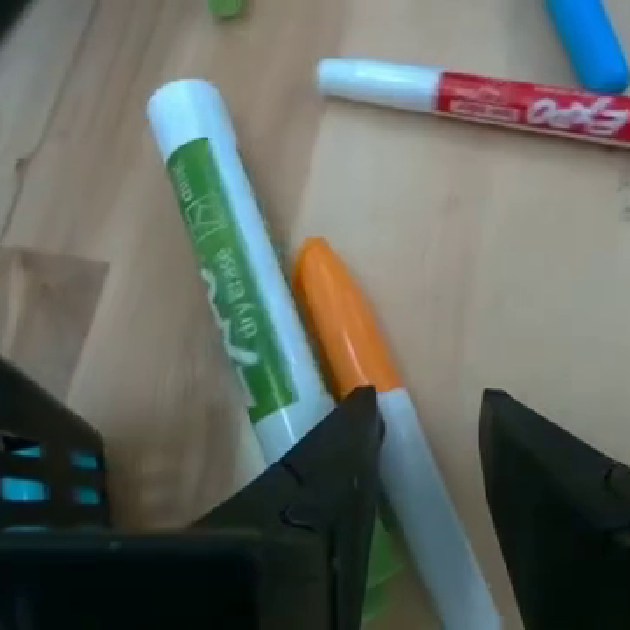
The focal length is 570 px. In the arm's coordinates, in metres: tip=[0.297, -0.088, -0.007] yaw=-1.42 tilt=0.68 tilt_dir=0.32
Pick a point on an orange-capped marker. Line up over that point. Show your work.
Orange-capped marker: pixel (342, 331)
Where the gripper would land: (433, 422)
Error right in the picture ≈ -0.018 m
Error up in the picture ≈ 0.018 m
Picture right, in the arm's axes = (cos(yaw), sin(yaw)) = (cos(-1.42), sin(-1.42)) = (0.150, -0.989)
Picture up, in the arm's axes = (-sin(yaw), cos(yaw)) = (0.989, 0.150)
Move = error right × picture right + error up × picture up = -0.018 × (0.150, -0.989) + 0.018 × (0.989, 0.150) = (0.015, 0.021) m
Goal = tip + move = (0.297, -0.088) + (0.015, 0.021) = (0.312, -0.067) m
Distance to move = √(0.015² + 0.021²) = 0.026 m
Lined up to begin with (within 0.02 m)? 0.026 ≥ 0.02, so no
